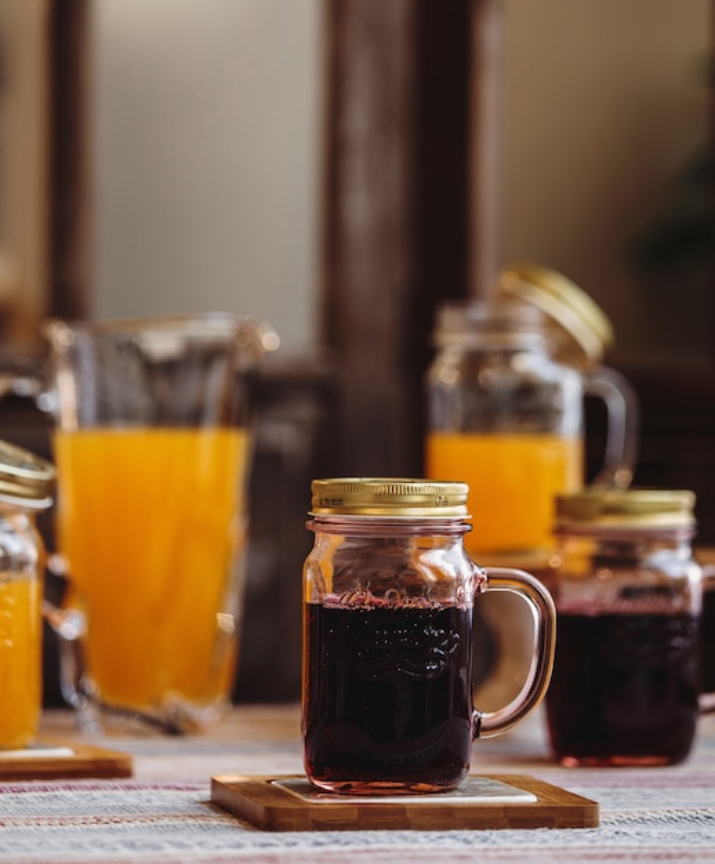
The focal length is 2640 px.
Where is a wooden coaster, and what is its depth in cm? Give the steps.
Location: (402, 810)
Edges: (211, 799), (598, 810)
Size in pixels = sqrt((598 - 211)^2 + (810 - 799)^2) = 387 px
True size: about 16.7 cm
Depth = focal length * true size / size in pixels = 2640 * 16.7 / 387 = 113.9 cm
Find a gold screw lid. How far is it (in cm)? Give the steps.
Location: (389, 497)
Edges: (312, 496), (465, 500)
Size in pixels = sqrt((465 - 312)^2 + (500 - 496)^2) = 153 px
True size: about 6.7 cm
Depth = focal length * true size / size in pixels = 2640 * 6.7 / 153 = 115.6 cm
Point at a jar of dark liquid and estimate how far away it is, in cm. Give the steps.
Location: (399, 638)
Edges: (399, 480), (402, 790)
Size in pixels = sqrt((402 - 399)^2 + (790 - 480)^2) = 310 px
True size: about 13.6 cm
Depth = focal length * true size / size in pixels = 2640 * 13.6 / 310 = 115.8 cm
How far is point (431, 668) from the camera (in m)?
1.155
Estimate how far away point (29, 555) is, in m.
1.293
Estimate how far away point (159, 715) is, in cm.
146.6
